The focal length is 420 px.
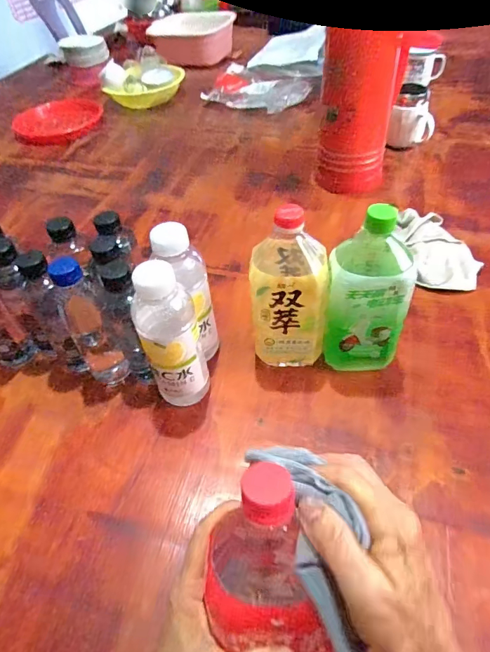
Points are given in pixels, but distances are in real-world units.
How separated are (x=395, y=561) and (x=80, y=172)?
106.8 cm

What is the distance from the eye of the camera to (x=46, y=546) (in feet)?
1.402

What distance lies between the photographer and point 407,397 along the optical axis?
0.510 meters

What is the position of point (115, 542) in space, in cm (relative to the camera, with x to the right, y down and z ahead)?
(-13.0, 21.7, 42.0)

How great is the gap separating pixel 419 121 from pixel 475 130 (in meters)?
0.176

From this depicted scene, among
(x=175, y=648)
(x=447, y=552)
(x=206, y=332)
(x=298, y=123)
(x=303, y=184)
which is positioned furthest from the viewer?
(x=298, y=123)

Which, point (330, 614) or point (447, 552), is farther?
point (447, 552)

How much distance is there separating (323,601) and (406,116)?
36.93 inches

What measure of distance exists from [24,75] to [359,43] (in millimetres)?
1463

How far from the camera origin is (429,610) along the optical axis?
0.717 ft

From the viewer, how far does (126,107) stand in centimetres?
125.6

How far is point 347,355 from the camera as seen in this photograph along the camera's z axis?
0.517 metres

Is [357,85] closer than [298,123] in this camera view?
Yes

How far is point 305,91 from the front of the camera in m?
1.135

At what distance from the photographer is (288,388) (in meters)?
0.542

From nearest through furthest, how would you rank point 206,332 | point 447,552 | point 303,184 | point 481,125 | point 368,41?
point 447,552
point 206,332
point 368,41
point 303,184
point 481,125

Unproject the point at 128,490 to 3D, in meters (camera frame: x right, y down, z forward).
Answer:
(-0.127, 0.179, 0.455)

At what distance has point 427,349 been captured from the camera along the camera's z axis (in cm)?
55.8

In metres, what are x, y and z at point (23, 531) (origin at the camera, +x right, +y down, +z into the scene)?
(-0.234, 0.217, 0.441)

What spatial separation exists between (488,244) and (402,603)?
2.170 ft

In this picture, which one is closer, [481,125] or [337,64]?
[337,64]

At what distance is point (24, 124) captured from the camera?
3.890ft

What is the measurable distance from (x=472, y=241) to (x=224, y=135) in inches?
26.16
